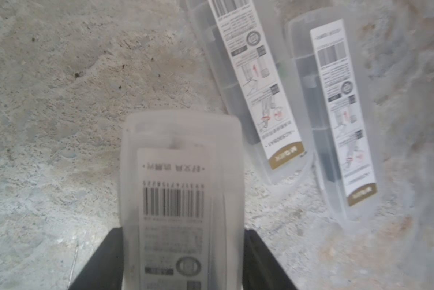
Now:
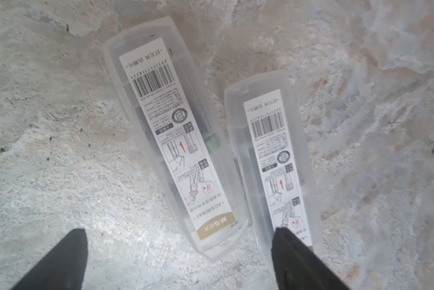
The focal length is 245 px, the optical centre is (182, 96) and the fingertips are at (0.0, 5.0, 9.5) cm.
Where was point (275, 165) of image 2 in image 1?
[339, 96]
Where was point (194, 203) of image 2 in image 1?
[266, 130]
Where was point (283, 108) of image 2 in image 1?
[346, 39]
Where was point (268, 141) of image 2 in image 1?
[333, 71]
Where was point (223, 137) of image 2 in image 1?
[290, 66]
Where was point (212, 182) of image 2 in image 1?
[282, 109]
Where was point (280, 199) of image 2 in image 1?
[345, 131]
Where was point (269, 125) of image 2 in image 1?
[334, 55]
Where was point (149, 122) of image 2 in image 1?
[225, 43]
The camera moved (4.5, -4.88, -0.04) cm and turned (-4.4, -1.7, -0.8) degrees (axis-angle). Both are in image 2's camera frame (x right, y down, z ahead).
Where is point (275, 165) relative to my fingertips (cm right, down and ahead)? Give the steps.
Same point in image 1: (339, 96)
Lens distortion: small
Corrected for the turn = (339, 96) rotated by (4.4, 1.7, 0.8) degrees = (350, 79)
Parallax in y = 79 - 165 = -86 px
Pixels from centre = 79 - 96 = -17 px
Depth = (focal length * move down - pixels from centre * move ahead) / parallax = (245 * (-4.88) - (-17) * (-0.04)) / (-86) = (-1195.6 - 0.68) / (-86) = -1196.28 / (-86) = 13.9 cm
Right of the camera ~ 5.3 cm
Down from the camera ~ 3.7 cm
From the fingertips = (right, down, depth) - fingertips = (5.3, 3.7, 13.9) - (0.0, 5.0, 9.5) = (5.3, -1.3, 4.4) cm
Is that point where the fingertips would close? no
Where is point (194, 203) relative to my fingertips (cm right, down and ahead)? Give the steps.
Same point in image 1: (266, 130)
Lens distortion: small
Corrected for the turn = (266, 130) rotated by (4.4, 1.7, 0.8) degrees = (273, 112)
Parallax in y = 112 - 203 = -91 px
Pixels from centre = 112 - 96 = 16 px
Depth = (focal length * move down - pixels from centre * move ahead) / parallax = (245 * (-4.88) - 16 * (-0.04)) / (-91) = (-1195.6 - (-0.64)) / (-91) = -1194.96 / (-91) = 13.1 cm
Right of the camera ~ 0.7 cm
Down from the camera ~ 5.4 cm
From the fingertips = (right, down, depth) - fingertips = (0.7, 5.4, 13.1) - (0.0, 5.0, 9.5) = (0.7, 0.4, 3.6) cm
Is that point where the fingertips would close? no
